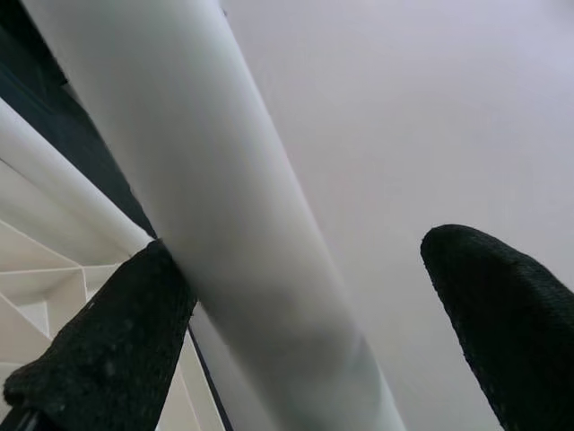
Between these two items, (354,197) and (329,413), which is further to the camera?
(354,197)

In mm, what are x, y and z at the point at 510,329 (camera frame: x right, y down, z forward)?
(42, 21, 68)

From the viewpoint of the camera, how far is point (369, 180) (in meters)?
0.589

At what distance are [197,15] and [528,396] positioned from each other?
0.095 m

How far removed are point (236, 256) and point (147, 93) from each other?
3.8cm

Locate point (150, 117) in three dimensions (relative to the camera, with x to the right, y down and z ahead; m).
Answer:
(-0.027, -0.020, 0.072)

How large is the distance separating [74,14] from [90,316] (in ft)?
0.180

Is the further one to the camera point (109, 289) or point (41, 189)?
point (41, 189)

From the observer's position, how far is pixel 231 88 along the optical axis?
76mm

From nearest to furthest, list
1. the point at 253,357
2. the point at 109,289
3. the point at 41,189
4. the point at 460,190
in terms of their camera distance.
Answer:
1. the point at 109,289
2. the point at 253,357
3. the point at 41,189
4. the point at 460,190

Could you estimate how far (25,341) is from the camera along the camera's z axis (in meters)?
0.197

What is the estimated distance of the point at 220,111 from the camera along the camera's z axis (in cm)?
7.5

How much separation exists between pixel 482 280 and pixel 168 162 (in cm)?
7.1

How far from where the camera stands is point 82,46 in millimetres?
68

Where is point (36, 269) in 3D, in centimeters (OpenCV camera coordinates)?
(-16.9, 3.5, 24.4)

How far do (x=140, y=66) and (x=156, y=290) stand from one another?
0.044 metres

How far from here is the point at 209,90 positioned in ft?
0.240

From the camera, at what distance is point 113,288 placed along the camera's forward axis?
71 mm

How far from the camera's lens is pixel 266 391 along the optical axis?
0.096 metres

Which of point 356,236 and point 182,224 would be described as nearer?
point 182,224

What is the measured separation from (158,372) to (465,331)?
2.67 inches

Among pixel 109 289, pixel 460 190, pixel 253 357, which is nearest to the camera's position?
pixel 109 289

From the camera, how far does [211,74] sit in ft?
0.241
